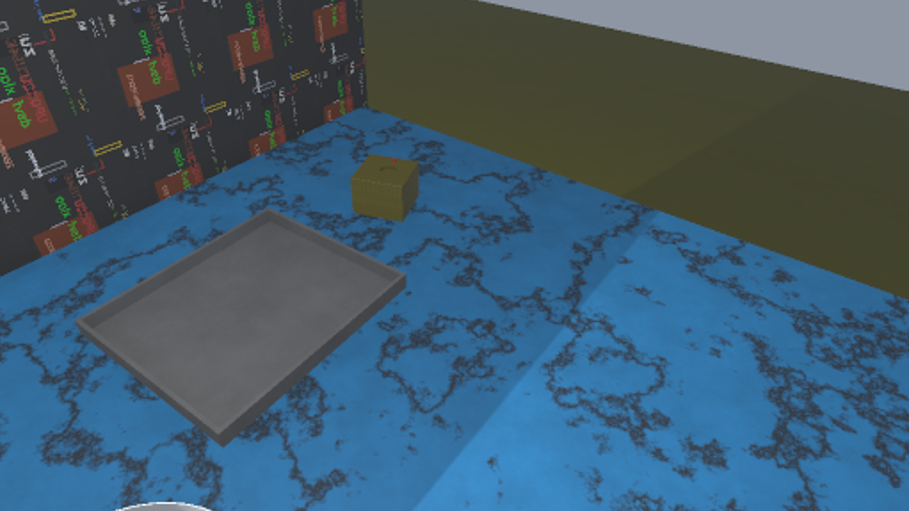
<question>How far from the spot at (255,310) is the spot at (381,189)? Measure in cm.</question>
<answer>27.6 cm</answer>
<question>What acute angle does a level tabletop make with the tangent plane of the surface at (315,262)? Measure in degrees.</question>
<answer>0 degrees</answer>
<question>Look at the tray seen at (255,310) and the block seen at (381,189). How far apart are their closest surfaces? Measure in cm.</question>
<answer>9.5 cm</answer>
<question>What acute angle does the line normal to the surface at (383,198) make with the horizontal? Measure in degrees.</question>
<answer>0 degrees</answer>
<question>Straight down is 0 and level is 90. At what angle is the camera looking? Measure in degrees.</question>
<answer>52 degrees</answer>
